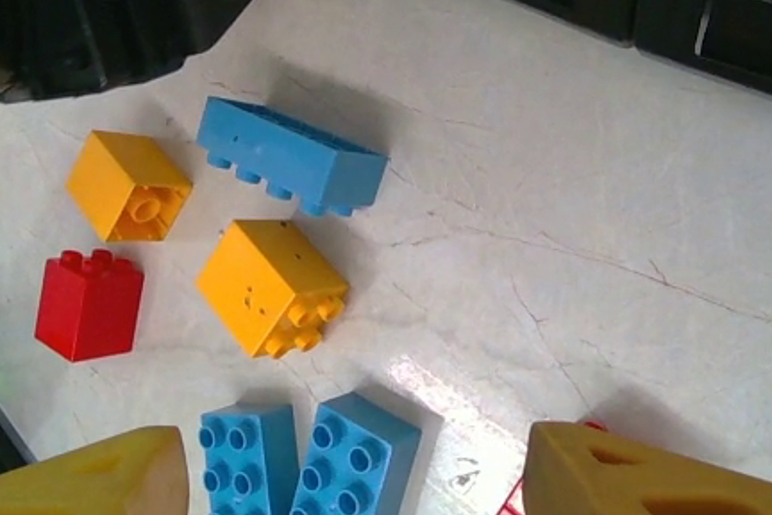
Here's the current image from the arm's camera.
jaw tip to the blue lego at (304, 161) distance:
147 millimetres
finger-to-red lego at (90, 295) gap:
238 millimetres
